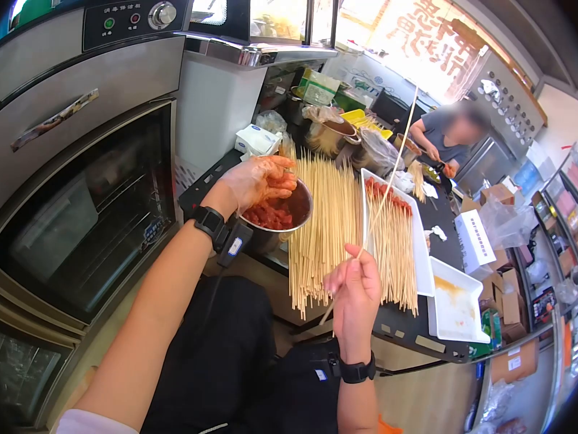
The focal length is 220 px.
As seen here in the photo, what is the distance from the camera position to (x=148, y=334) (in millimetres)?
175

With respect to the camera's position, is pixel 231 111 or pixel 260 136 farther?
pixel 260 136

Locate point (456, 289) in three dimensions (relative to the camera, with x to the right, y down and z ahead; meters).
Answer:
(0.578, 0.245, 0.573)

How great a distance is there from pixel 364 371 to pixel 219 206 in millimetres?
311

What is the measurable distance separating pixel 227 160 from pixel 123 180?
0.328m

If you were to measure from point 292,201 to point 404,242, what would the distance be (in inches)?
13.64

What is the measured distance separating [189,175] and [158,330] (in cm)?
68.4

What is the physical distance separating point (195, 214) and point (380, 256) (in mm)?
428

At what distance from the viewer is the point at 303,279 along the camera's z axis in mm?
422

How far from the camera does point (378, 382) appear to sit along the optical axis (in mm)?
739

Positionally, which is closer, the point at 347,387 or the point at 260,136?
the point at 347,387

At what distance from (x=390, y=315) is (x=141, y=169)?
80.3 cm

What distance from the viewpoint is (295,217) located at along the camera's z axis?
1.531 ft

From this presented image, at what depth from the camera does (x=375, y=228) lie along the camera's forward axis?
0.554 meters

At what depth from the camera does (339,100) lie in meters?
1.108

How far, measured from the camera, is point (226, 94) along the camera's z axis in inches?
16.53

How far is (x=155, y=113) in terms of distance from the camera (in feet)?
1.332

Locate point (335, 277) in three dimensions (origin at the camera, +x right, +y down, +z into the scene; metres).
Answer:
(0.061, 0.078, 0.277)

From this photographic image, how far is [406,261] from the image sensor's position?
52.4 cm

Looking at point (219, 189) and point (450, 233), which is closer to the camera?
point (219, 189)

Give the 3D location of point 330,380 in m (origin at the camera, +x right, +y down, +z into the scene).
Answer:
(0.067, 0.249, 0.269)

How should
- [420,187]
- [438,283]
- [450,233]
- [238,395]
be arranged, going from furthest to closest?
[420,187]
[450,233]
[438,283]
[238,395]

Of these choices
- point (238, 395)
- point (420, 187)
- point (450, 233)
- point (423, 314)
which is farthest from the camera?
point (420, 187)
